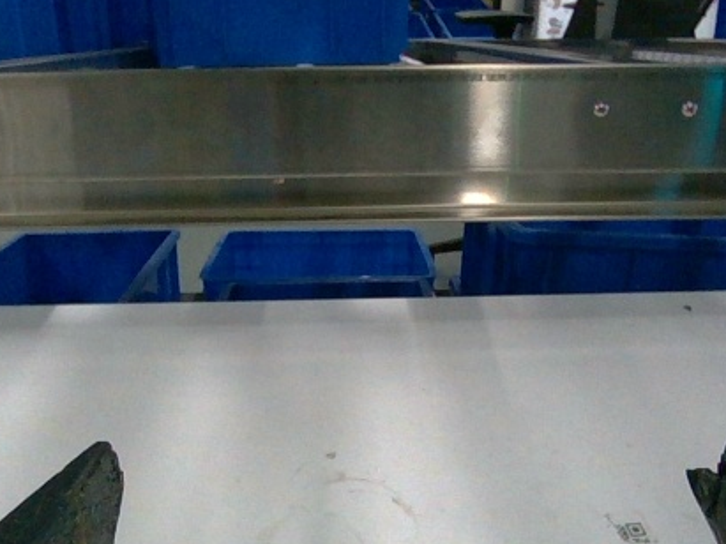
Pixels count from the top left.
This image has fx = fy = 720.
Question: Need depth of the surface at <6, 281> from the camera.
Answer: 138.3cm

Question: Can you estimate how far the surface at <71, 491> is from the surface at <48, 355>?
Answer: 44.9cm

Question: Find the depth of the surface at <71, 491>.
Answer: 8.3cm

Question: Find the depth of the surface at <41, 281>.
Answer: 150.0cm

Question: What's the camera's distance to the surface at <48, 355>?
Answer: 49.2cm

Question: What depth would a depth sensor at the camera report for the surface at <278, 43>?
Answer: 92.3cm

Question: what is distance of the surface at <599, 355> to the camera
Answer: 49.0cm

